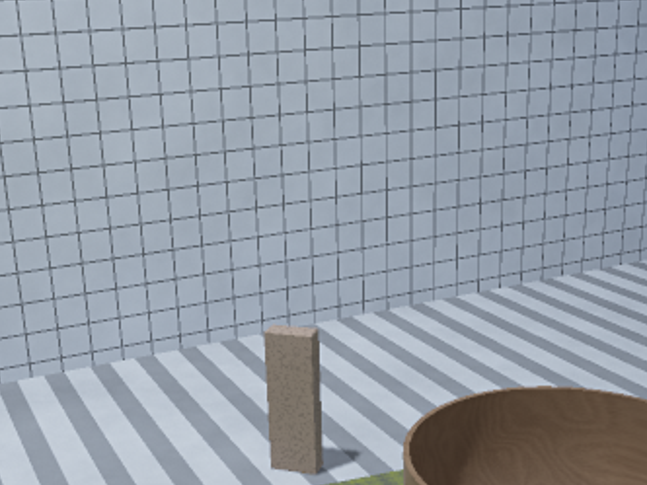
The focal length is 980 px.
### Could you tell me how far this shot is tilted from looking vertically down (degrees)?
75

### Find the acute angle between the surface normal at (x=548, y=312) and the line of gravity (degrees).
0

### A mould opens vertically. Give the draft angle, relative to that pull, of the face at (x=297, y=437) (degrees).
0

